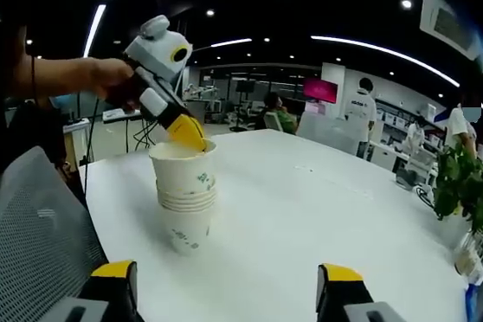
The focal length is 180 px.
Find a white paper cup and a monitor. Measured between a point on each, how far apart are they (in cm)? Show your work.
White paper cup: pixel (185, 171), depth ≈ 16.8 cm
Monitor: pixel (320, 89), depth ≈ 244.4 cm
Offset across the image ≈ 215.1 cm
Depth offset = 244.4 − 16.8 = 227.6 cm
Distance = √(offset across the image² + depth offset²) = √(215.1² + 227.6²) = 313.2 cm
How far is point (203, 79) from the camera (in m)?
5.13
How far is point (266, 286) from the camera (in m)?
0.20
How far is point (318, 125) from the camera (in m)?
1.07
